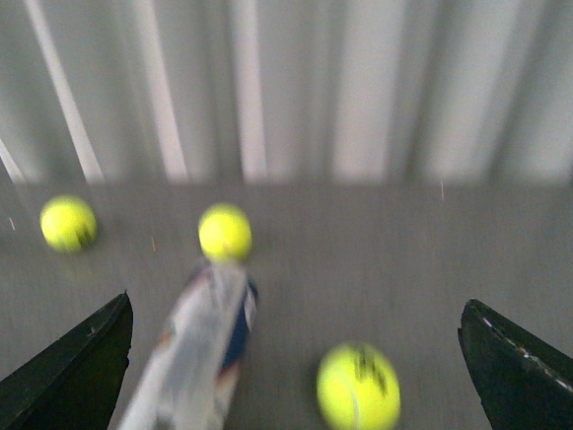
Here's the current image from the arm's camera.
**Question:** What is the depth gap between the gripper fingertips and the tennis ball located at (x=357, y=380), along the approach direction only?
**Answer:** 5.1 in

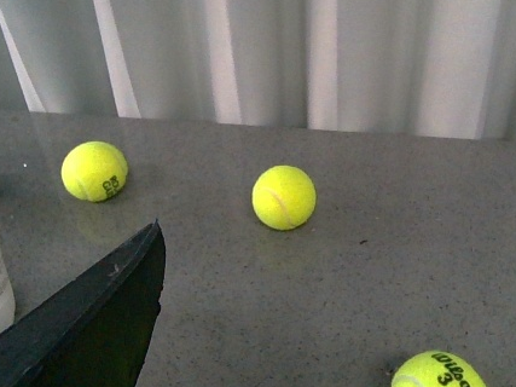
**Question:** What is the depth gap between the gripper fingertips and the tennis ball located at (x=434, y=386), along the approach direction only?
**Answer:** 4.1 in

